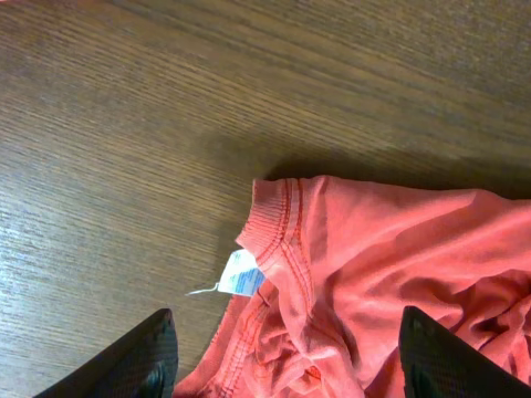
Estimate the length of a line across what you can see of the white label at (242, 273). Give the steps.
Actual size ≈ 2.2 cm
Edge pixels: (226, 267), (262, 282)
Size in pixels = √((262 − 226)² + (282 − 267)²) = 39 px
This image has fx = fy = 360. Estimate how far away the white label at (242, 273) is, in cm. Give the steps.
Distance = focal length × actual size ÷ size in pixels = 360 × 2.2 ÷ 39 = 20.3 cm
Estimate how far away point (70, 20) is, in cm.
16.3
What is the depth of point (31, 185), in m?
0.180
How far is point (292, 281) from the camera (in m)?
0.175
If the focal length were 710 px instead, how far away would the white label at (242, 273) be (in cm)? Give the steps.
Distance = focal length × actual size ÷ size in pixels = 710 × 2.2 ÷ 39 = 40.1 cm
